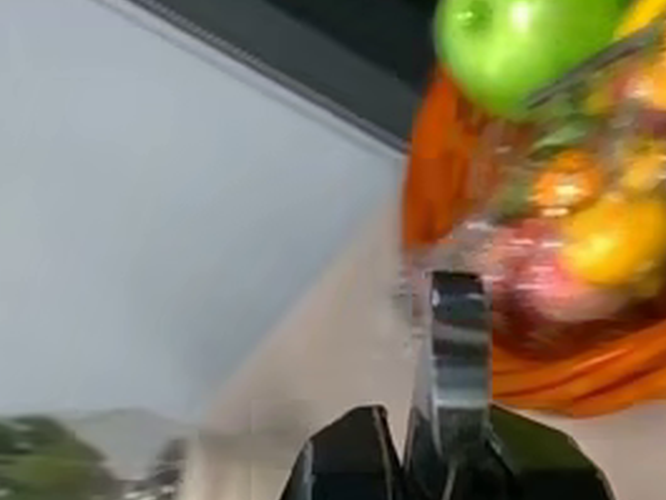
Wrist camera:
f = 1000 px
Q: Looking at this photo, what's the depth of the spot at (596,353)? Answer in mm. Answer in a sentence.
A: From the lens, the spot at (596,353) is about 278 mm away.
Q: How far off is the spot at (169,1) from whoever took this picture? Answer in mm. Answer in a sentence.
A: As far as I can tell, the spot at (169,1) is 772 mm from the camera.
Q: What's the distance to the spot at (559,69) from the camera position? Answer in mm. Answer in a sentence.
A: From where the picture was taken, the spot at (559,69) is about 381 mm away.
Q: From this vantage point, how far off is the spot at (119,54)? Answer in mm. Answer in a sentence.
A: The image puts the spot at (119,54) at a depth of 766 mm.
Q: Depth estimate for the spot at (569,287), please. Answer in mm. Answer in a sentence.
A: The spot at (569,287) is at a depth of 302 mm.
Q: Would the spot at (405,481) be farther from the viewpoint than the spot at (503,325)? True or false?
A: False.
